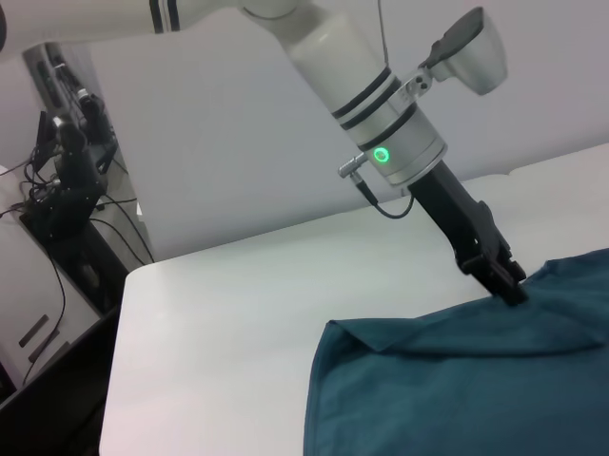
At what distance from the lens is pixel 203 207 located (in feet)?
2.837

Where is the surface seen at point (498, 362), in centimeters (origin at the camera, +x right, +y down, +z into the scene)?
(16.2, 11.4, 50.0)

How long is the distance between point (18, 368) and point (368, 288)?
58.65 inches

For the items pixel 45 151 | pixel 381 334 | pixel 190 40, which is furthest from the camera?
pixel 45 151

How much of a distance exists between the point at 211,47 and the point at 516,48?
43.8 centimetres

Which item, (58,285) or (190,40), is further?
(58,285)

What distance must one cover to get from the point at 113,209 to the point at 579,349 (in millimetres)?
1684

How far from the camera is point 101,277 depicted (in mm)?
1883

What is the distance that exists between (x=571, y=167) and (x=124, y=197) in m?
1.486

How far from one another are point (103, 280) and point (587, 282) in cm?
161.4

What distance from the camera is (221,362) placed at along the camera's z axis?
581mm

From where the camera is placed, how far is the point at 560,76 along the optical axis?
34.73 inches

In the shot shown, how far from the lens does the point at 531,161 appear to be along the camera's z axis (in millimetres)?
933

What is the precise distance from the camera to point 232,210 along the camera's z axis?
2.864ft

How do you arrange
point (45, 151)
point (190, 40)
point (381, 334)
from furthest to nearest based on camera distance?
point (45, 151), point (190, 40), point (381, 334)

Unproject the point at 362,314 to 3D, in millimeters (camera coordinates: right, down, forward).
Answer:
(55, 90, 611)

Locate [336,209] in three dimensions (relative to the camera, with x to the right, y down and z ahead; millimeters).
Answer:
(41, -33, 898)

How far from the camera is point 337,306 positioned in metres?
0.637

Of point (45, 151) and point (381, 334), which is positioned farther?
point (45, 151)

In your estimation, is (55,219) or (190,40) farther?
(55,219)

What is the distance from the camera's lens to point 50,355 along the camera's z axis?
5.834ft

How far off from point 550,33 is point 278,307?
0.571 m

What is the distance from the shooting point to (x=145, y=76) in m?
0.773
